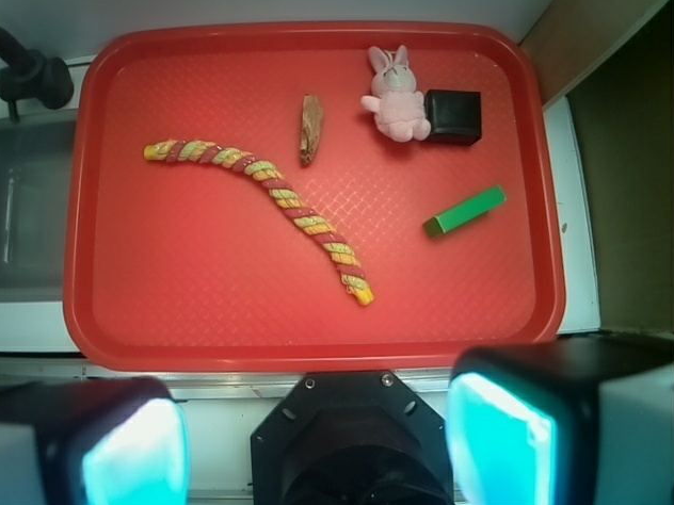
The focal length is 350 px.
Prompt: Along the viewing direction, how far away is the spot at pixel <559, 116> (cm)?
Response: about 32.6 cm

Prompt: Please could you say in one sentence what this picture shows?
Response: The picture shows a top-down view of a red tray with a twisted colourful rope-like item, a plush bunny, a brown wood-like piece, a black block and a green block on it.

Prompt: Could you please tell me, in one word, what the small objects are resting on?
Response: Tray

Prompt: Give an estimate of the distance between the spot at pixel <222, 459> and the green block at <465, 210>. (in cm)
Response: about 27.7 cm

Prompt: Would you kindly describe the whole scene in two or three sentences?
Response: A red tray holds a twisted red, yellow and green rope-like item, a brown piece that looks like wood or bark, a pink and white plush bunny, a black block and a green block. Dark gripper parts with glowing cyan areas are visible along the bottom of the picture. A grey basin-like area is at the left, and a wooden panel is at the upper right.

